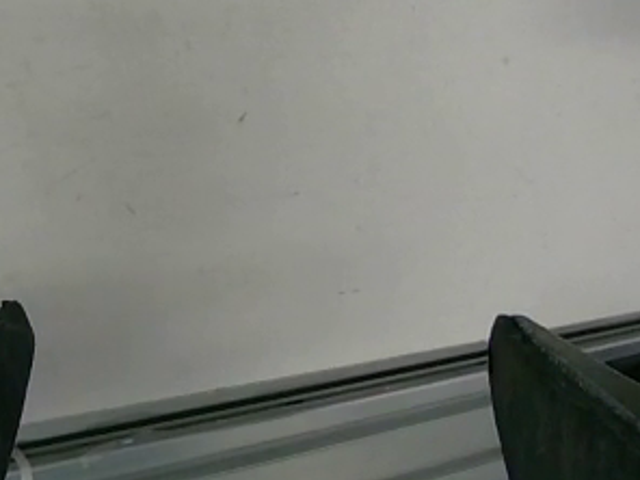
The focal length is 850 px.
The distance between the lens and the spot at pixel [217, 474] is 347 mm.
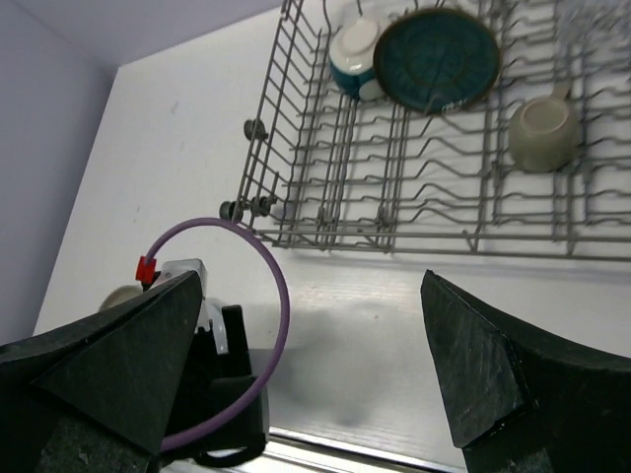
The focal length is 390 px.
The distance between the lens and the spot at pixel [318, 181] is 542 mm.
